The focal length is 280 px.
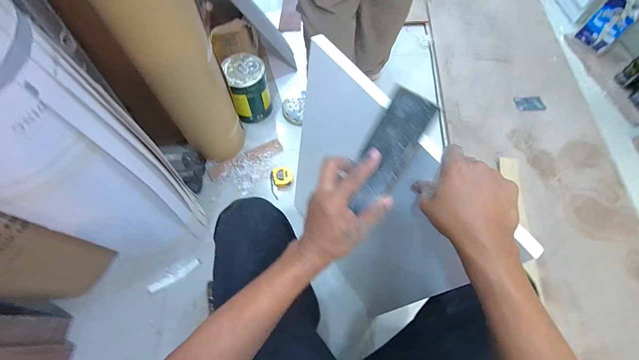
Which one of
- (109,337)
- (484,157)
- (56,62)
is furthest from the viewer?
(484,157)

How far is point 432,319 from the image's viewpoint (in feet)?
1.590

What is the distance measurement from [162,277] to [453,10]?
5.833 feet

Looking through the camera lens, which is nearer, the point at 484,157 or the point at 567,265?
the point at 567,265

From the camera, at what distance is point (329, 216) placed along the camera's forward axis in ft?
1.157

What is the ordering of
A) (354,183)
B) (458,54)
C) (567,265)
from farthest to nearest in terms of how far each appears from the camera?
(458,54) → (567,265) → (354,183)

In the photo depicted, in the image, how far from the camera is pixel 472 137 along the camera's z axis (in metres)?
1.075

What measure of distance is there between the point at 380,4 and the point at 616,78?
45.98 inches

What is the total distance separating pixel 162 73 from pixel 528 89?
1.409 metres

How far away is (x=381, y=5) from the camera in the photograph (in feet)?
2.889

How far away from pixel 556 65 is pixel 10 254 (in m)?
1.976

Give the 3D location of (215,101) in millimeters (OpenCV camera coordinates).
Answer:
(-316, -239, 856)

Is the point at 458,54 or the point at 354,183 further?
the point at 458,54

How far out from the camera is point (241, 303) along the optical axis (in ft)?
1.170

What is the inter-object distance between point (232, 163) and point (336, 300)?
0.575 m

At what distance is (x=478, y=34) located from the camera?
1.404 meters

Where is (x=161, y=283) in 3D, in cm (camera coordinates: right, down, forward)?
(-46.7, 30.5, 83.3)

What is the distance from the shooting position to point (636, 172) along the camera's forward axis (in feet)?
3.503

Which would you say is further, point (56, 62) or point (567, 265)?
point (567, 265)

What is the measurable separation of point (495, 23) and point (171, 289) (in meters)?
1.844

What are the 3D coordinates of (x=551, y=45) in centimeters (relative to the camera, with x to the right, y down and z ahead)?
(106.6, -61.6, 129.5)

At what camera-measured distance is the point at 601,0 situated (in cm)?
134.3

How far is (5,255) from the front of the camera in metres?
0.592
